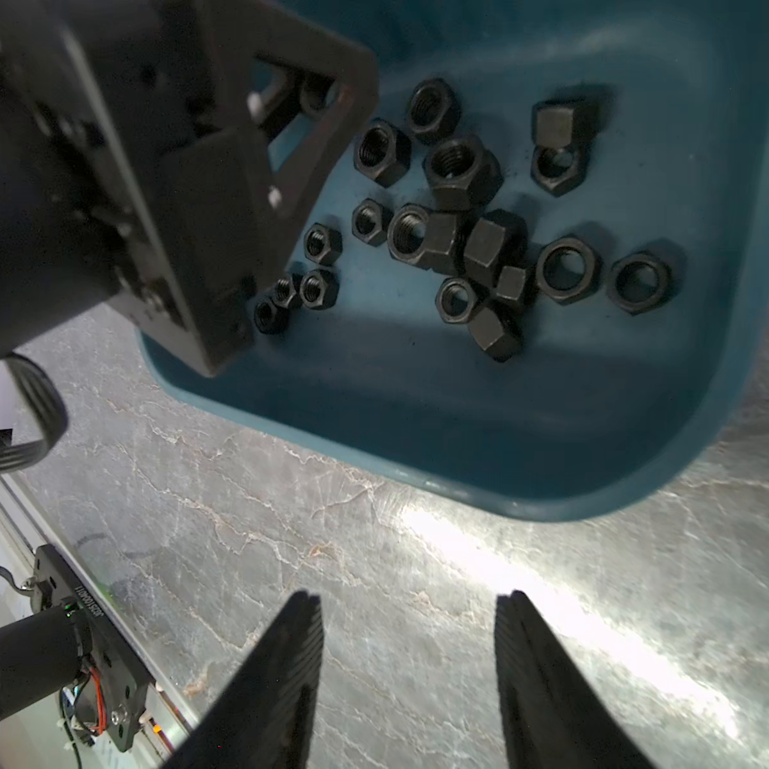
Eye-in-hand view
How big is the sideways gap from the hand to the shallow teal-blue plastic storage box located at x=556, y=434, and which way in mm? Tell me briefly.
Probably 58 mm right.

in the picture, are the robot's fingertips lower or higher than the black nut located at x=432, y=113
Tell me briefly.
The robot's fingertips are lower in the picture.

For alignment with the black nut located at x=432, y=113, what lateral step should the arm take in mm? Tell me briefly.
11 mm right or so.

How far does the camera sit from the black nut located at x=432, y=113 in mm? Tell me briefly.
Roughly 186 mm.

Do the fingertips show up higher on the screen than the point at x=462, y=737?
Yes.

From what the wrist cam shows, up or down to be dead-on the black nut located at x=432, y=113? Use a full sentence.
Shift up, then it points at the black nut located at x=432, y=113.

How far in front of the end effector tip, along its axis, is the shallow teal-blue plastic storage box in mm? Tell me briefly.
Approximately 75 mm.

